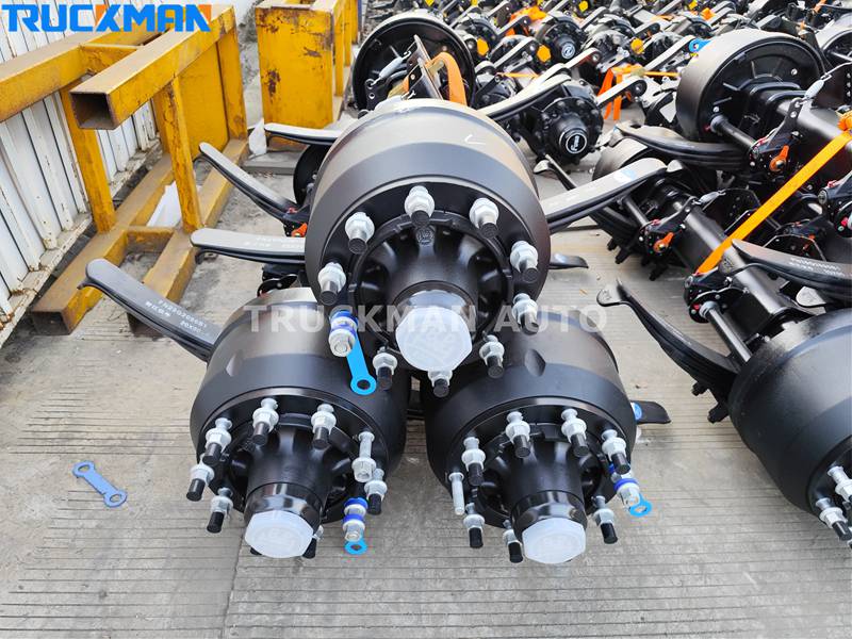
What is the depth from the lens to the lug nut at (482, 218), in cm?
87.8
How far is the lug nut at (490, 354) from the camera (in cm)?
102.1
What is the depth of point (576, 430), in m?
1.013
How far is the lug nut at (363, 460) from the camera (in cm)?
106.3
